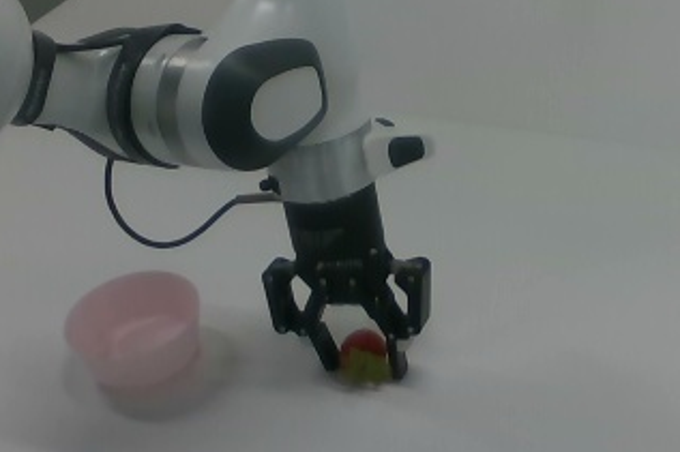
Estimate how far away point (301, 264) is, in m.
1.053
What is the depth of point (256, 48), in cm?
89.5
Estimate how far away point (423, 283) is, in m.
1.043
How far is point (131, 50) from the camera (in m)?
0.928
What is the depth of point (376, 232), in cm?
102.6
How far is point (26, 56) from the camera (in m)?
0.737
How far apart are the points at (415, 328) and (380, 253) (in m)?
0.068
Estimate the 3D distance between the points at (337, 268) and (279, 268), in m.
0.055
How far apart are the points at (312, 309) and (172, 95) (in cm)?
25.4
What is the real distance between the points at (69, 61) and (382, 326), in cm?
33.0
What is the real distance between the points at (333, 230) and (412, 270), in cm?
7.2
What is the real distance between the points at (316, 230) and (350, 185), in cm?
4.7
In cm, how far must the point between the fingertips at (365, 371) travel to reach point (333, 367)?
2.9
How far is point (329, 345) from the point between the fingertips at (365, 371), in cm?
3.7
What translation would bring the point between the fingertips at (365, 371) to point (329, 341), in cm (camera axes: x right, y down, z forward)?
-3.1, -2.5, 0.2
